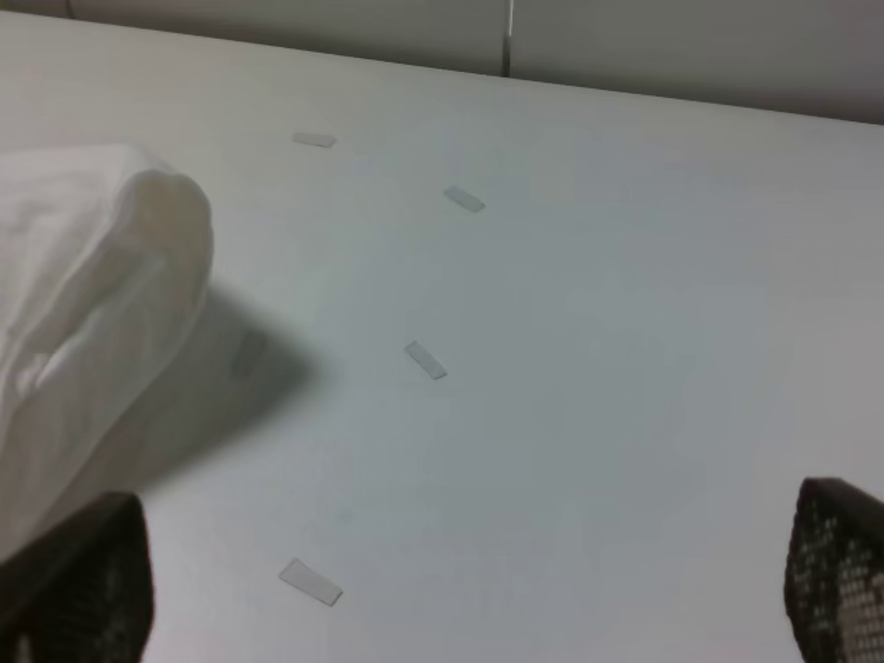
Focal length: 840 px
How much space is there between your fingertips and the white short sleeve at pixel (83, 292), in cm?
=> 32.6 centimetres
